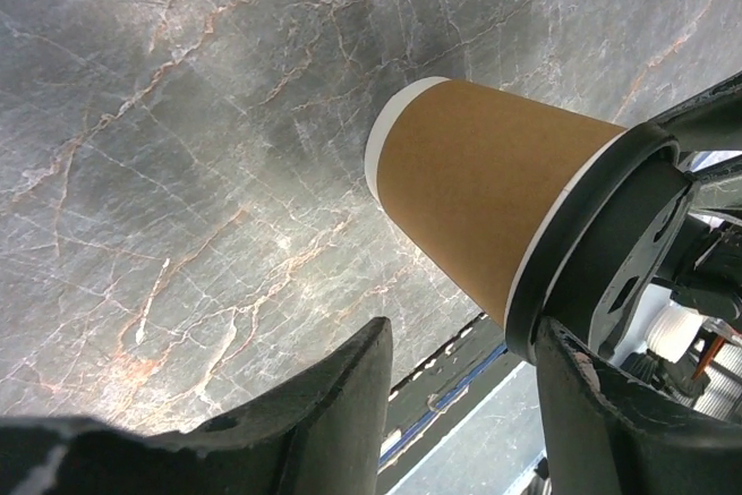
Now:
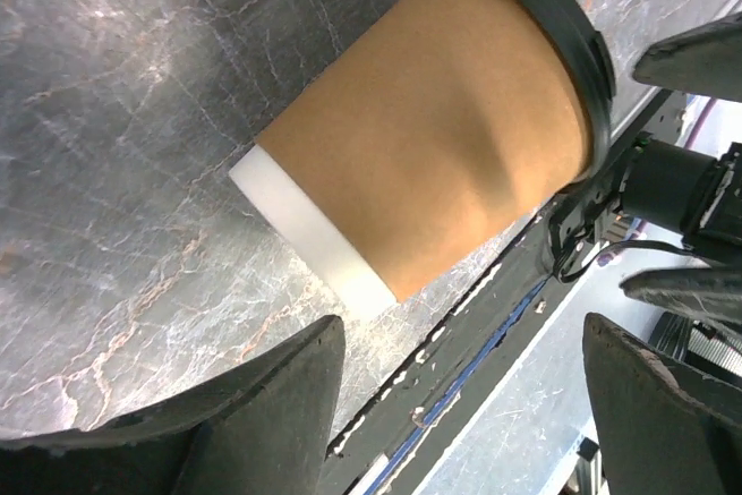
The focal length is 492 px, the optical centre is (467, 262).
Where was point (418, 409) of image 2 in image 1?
[433, 395]
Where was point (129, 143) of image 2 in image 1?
[333, 145]
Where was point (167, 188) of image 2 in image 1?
[341, 181]
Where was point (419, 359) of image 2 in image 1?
[447, 351]
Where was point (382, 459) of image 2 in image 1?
[397, 433]
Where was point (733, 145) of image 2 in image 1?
[724, 223]
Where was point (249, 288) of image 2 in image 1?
[362, 266]
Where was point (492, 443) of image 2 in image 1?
[476, 441]
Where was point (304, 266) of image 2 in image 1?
[399, 256]
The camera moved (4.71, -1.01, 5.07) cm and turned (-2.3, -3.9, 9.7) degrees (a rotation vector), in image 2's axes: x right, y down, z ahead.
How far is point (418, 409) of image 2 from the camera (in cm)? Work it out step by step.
Match in image 1: (433, 395)
Lens distortion: small
Corrected for the turn = (433, 395) rotated by (2.3, 3.9, -9.7) degrees = (488, 375)
Disparity in x = 488 - 418 = 70 px
Pixels from centre = 488 - 467 = 21 px
Depth = (focal length * move right - pixels from centre * move ahead) / disparity = (492 * 4.71 - 21 * 5.07) / 70 = (2317.32 - 106.47) / 70 = 2210.85 / 70 = 31.6 cm
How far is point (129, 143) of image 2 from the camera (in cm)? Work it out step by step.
Match in image 1: (333, 145)
Lens distortion: small
Corrected for the turn = (333, 145) rotated by (2.3, 3.9, -9.7) degrees = (348, 148)
Disparity in x = 348 - 129 = 219 px
Pixels from centre = 348 - 467 = -119 px
Depth = (focal length * move right - pixels from centre * move ahead) / disparity = (492 * 4.71 - (-119) * 5.07) / 219 = (2317.32 - (-603.33)) / 219 = 2920.65 / 219 = 13.3 cm
